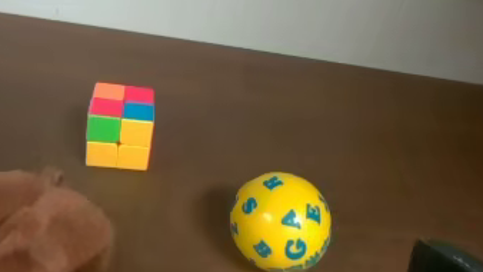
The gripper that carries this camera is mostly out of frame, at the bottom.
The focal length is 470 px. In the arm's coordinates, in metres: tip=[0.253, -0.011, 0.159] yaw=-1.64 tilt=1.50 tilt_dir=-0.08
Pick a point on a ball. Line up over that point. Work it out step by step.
Ball: at (279, 214)
Going straight down, the gripper lands: below the picture
Gap right in the picture ≈ 0.068 m
Gap up in the picture ≈ 0.142 m
Picture right, in the arm's axes = (cos(yaw), sin(yaw)) = (cos(-1.64), sin(-1.64)) = (-0.069, -0.998)
Picture up, in the arm's axes = (-sin(yaw), cos(yaw)) = (0.998, -0.069)
Move = gap right × picture right + gap up × picture up = 0.068 × (-0.069, -0.998) + 0.142 × (0.998, -0.069) = (0.137, -0.078) m
Goal = tip + move = (0.253, -0.011) + (0.137, -0.078) = (0.390, -0.089) m
Distance to move = √(0.137² + (-0.078)²) = 0.158 m
Lined up to begin with (within 0.02 m)? 0.158 ≥ 0.02, so no
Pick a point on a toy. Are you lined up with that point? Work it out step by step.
Toy: at (37, 232)
Going straight down, the gripper lands: below the picture
Gap right in the picture ≈ -0.062 m
Gap up in the picture ≈ 0.098 m
Picture right, in the arm's axes = (cos(yaw), sin(yaw)) = (cos(-1.64), sin(-1.64)) = (-0.069, -0.998)
Picture up, in the arm's axes = (-sin(yaw), cos(yaw)) = (0.998, -0.069)
Move = gap right × picture right + gap up × picture up = -0.062 × (-0.069, -0.998) + 0.098 × (0.998, -0.069) = (0.102, 0.055) m
Goal = tip + move = (0.253, -0.011) + (0.102, 0.055) = (0.355, 0.044) m
Distance to move = √(0.102² + 0.055²) = 0.116 m
Lined up (within 0.02 m)? 0.116 ≥ 0.02, so no
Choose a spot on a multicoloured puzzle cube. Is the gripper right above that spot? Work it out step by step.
Multicoloured puzzle cube: at (120, 113)
Going straight down, the gripper lands: below the picture
Gap right in the picture ≈ -0.041 m
Gap up in the picture ≈ 0.232 m
Picture right, in the arm's axes = (cos(yaw), sin(yaw)) = (cos(-1.64), sin(-1.64)) = (-0.069, -0.998)
Picture up, in the arm's axes = (-sin(yaw), cos(yaw)) = (0.998, -0.069)
Move = gap right × picture right + gap up × picture up = -0.041 × (-0.069, -0.998) + 0.232 × (0.998, -0.069) = (0.234, 0.025) m
Goal = tip + move = (0.253, -0.011) + (0.234, 0.025) = (0.487, 0.014) m
Distance to move = √(0.234² + 0.025²) = 0.235 m
Lined up (within 0.02 m)? 0.235 ≥ 0.02, so no
